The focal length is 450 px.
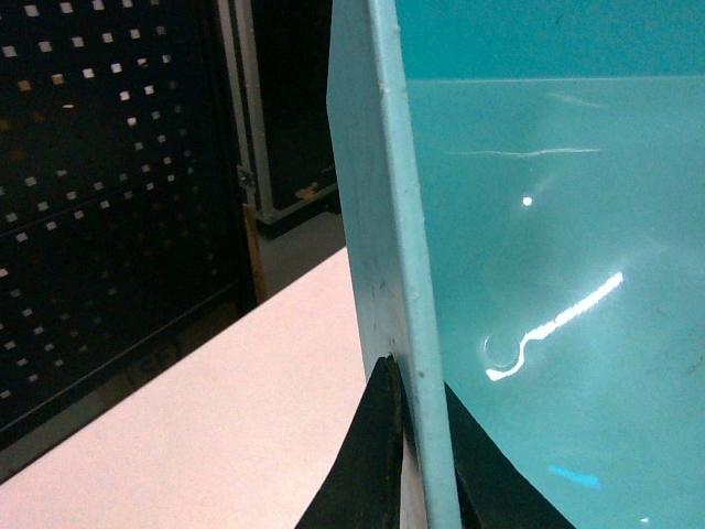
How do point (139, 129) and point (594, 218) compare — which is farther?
point (139, 129)

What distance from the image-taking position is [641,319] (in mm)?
180

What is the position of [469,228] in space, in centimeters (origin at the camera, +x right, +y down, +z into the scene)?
(4.1, -1.8, 17.1)

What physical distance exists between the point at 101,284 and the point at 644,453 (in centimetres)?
74.3

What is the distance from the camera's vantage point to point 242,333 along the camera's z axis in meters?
0.554

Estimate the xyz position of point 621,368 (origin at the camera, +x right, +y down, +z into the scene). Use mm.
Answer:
(102, 37, 175)

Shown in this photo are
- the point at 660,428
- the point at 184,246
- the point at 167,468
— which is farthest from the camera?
the point at 184,246

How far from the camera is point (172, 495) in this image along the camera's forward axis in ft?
1.303

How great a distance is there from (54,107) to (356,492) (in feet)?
2.191

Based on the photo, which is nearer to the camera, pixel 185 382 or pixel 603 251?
pixel 603 251

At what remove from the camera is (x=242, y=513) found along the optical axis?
388 millimetres

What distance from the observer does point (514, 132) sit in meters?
0.177

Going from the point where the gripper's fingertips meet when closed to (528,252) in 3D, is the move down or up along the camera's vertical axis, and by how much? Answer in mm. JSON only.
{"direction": "up", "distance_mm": 31}

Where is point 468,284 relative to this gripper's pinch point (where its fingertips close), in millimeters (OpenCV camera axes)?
(31, -19, 68)

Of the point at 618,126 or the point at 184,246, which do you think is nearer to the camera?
the point at 618,126

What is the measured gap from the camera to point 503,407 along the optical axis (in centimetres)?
16.3

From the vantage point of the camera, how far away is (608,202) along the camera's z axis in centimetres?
18.4

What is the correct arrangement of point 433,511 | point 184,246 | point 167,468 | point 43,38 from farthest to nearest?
point 184,246, point 43,38, point 167,468, point 433,511

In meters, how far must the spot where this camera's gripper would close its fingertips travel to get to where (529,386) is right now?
0.087

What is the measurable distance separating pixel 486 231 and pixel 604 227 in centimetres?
5.3

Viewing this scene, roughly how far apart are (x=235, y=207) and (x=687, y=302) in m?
0.772

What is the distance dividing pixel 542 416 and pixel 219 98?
715 mm

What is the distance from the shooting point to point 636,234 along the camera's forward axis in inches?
7.27

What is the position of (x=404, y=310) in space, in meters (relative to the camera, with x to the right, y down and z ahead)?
(0.006, 0.005, 0.067)

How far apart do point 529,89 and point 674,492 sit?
6.34 inches

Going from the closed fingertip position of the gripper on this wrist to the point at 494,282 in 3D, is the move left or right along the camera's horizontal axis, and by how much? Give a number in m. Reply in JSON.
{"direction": "right", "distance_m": 0.041}

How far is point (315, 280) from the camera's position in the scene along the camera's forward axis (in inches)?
25.37
